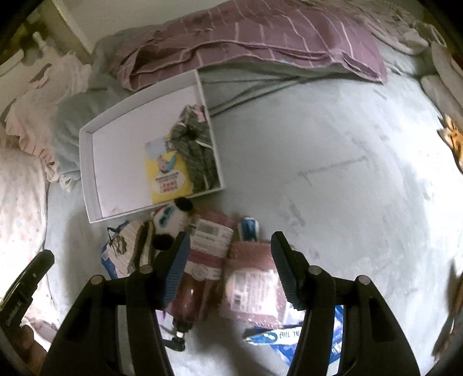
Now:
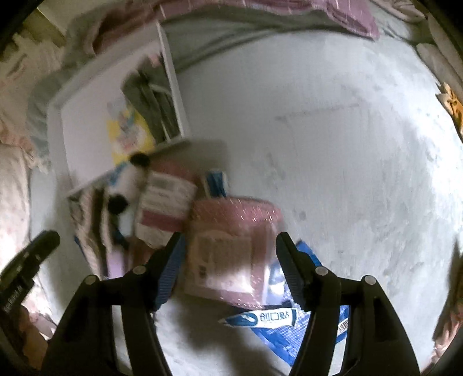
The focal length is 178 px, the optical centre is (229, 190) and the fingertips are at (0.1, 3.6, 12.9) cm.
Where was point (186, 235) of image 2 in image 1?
[225, 270]
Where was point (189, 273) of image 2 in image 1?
[226, 300]
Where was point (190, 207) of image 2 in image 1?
[229, 248]
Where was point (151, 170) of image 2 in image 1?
[199, 217]
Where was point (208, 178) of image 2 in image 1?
[243, 224]
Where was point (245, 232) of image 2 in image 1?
[273, 269]
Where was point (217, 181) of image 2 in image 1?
[251, 227]
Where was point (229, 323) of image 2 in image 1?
[253, 341]
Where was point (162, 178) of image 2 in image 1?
[208, 225]
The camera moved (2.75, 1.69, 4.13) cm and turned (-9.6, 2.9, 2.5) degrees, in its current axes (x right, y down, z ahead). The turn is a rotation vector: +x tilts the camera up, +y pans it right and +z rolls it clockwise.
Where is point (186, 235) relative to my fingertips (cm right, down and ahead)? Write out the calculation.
Match in image 1: (225, 270)
Lens distortion: small
Without the rotation = (225, 270) rotated by (9.6, -2.9, -2.5) degrees = (219, 237)
Parallax in x = 219 - 186 = 33 px
Pixels from centre = 219 - 229 = -10 px
Depth = (focal length * move right - pixels from centre * move ahead) / parallax = (178 * 2.75 - (-10) * 4.13) / 33 = (489.5 - (-41.3)) / 33 = 530.8 / 33 = 16.1 cm
Right of the camera: about -4.1 cm
Down from the camera: about 4.2 cm
Offset = (right, down, depth) - fingertips = (-4.1, 4.2, 16.1) - (0.1, 3.6, 12.9) = (-4.2, 0.6, 3.2) cm
Would closing now pinch that exact spot? no
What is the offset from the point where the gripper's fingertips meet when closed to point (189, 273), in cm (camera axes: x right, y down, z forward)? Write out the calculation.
Match in image 1: (226, 300)
Lens distortion: too large to triangulate
Estimated depth: about 14.8 cm
Right of the camera: about -3.7 cm
Down from the camera: about 7.6 cm
Offset = (right, down, depth) - fingertips = (-3.7, 7.6, 14.8) - (0.1, 3.6, 12.9) = (-3.8, 4.0, 1.9) cm
Would closing now pinch that exact spot? no
